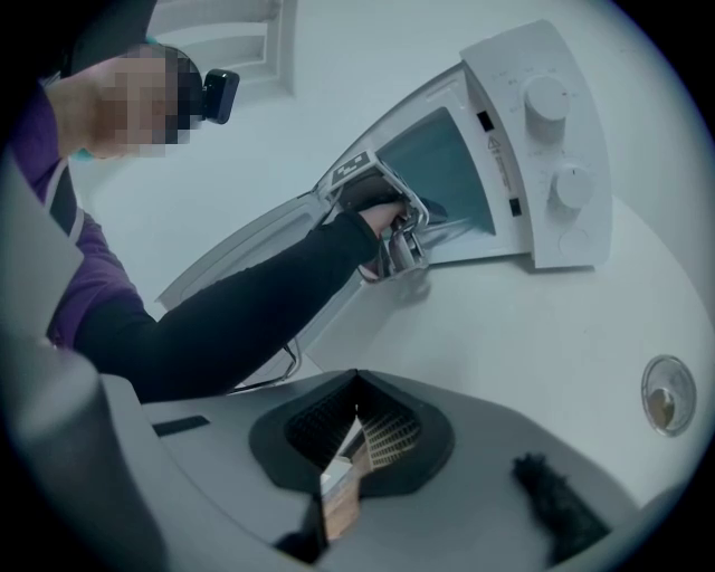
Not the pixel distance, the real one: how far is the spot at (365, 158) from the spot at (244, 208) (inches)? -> 18.6 inches
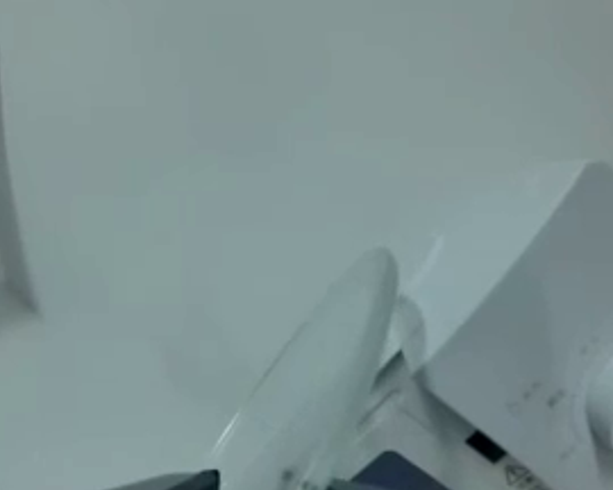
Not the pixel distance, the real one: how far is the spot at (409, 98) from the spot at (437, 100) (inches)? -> 1.4 inches
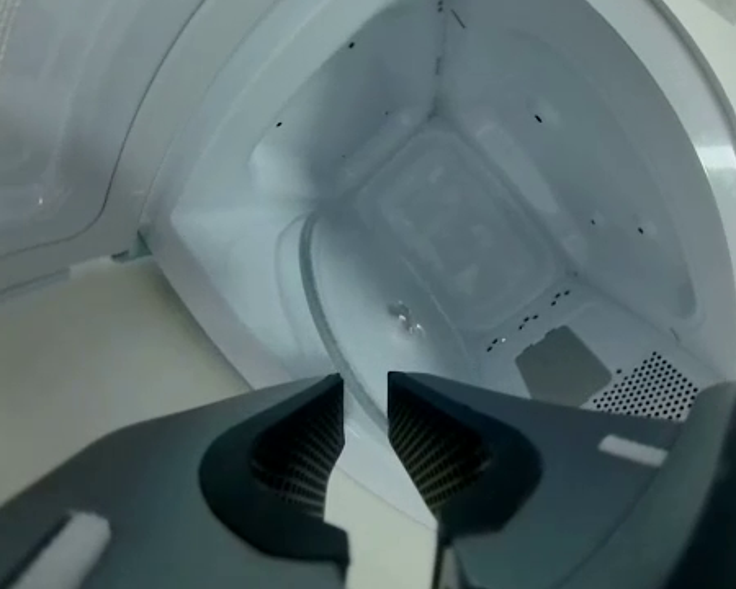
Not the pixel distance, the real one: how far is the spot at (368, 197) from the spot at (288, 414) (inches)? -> 11.6 inches
